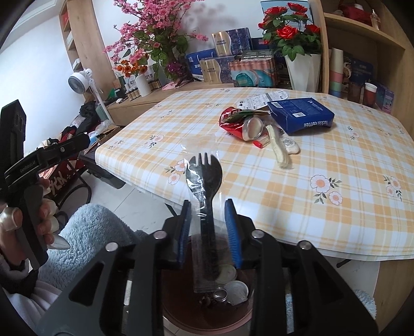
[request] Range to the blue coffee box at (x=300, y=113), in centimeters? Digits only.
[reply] 31.4
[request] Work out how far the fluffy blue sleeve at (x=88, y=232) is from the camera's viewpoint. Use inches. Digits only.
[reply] 9.3
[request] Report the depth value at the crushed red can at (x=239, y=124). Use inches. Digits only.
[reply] 12.4
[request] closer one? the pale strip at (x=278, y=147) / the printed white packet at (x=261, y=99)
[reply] pale strip
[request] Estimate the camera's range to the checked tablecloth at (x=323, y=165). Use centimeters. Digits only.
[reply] 24.3
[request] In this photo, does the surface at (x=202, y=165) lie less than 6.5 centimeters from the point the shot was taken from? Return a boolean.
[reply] false
